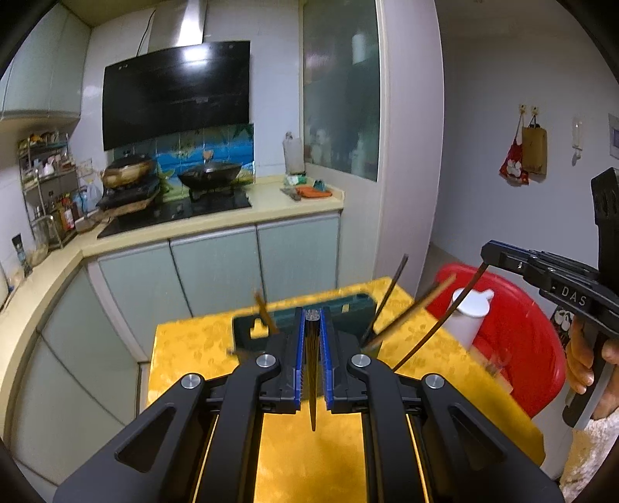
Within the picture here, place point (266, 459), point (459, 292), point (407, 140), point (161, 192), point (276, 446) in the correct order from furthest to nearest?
point (161, 192)
point (407, 140)
point (459, 292)
point (276, 446)
point (266, 459)

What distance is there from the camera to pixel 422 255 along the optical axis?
3.345 feet

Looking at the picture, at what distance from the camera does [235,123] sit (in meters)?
1.091

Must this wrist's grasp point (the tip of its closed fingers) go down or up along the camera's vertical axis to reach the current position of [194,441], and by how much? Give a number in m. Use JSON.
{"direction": "down", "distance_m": 0.019}

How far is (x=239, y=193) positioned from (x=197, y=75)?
28.31 inches

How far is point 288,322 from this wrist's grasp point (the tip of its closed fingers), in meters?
0.193

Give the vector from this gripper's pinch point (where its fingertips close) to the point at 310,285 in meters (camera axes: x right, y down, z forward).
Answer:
(0.010, 0.108, 1.070)

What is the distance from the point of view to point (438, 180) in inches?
33.78

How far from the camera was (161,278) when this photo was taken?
0.874 m

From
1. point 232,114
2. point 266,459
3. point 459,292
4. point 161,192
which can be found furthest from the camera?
point 161,192

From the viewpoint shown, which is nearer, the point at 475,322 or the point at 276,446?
the point at 276,446

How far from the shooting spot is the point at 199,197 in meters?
1.113

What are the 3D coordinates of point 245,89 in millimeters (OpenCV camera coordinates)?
(-337, -897, 1013)

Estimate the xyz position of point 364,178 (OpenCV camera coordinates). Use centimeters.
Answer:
(21.3, -30.2, 86.9)

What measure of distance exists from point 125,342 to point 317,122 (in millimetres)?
1574

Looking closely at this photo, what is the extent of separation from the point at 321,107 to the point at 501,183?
151.0cm

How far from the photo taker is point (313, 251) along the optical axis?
43.87 inches

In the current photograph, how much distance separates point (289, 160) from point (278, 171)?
0.130m

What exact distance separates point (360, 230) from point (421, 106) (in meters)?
0.566

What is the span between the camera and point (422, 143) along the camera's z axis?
750 millimetres

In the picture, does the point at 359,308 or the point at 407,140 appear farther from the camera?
the point at 407,140

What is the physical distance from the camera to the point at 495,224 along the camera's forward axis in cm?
151.8

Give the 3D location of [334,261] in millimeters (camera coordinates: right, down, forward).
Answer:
(128, 24, 1193)

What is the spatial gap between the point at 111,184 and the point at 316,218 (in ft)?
3.210

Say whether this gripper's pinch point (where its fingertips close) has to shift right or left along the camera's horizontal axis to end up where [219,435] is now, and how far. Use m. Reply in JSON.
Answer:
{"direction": "left", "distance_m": 0.023}

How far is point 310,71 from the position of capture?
1.069m
